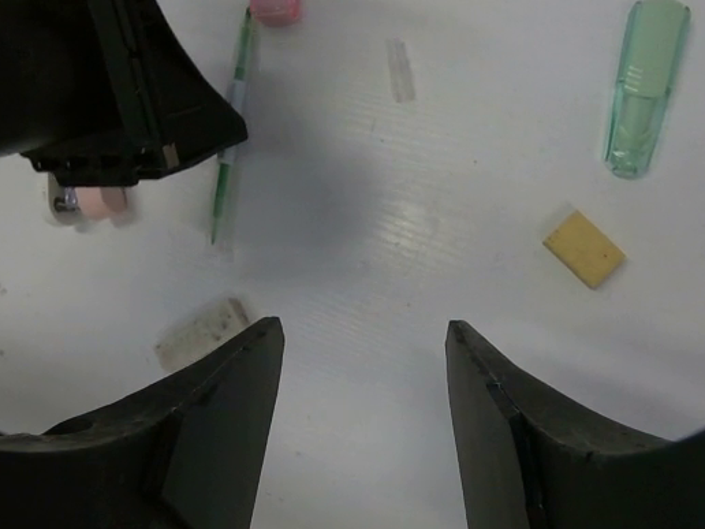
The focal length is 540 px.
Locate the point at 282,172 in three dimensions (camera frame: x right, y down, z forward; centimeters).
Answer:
(-3.9, -5.1, 30.3)

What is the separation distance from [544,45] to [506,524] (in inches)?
10.10

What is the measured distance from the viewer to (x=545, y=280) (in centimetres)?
26.4

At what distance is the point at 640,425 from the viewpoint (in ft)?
0.82

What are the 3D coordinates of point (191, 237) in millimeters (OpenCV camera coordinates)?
(-92, -16, 315)

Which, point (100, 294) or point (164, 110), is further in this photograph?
point (100, 294)

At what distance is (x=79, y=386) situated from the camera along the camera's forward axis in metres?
0.33

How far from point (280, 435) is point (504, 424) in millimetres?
237

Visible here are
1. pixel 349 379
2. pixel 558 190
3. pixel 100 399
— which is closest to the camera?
pixel 558 190

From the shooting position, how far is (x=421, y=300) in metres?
0.28

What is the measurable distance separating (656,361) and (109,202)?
0.992 ft

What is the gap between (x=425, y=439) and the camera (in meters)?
0.28

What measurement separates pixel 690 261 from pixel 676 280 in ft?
0.04

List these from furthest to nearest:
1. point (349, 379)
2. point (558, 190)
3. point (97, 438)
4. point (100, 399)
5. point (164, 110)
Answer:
point (100, 399) → point (349, 379) → point (558, 190) → point (164, 110) → point (97, 438)

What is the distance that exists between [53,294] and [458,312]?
246mm

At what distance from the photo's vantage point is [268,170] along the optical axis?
30.5cm

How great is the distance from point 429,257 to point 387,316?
0.125ft

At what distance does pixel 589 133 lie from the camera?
0.26 meters

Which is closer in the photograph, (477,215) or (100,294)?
(477,215)

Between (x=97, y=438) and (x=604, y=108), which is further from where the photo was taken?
(x=604, y=108)

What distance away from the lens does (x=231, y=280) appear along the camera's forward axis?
0.31 metres

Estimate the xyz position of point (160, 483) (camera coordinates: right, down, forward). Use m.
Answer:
(-0.026, 0.029, 0.073)

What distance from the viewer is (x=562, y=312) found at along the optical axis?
0.856ft
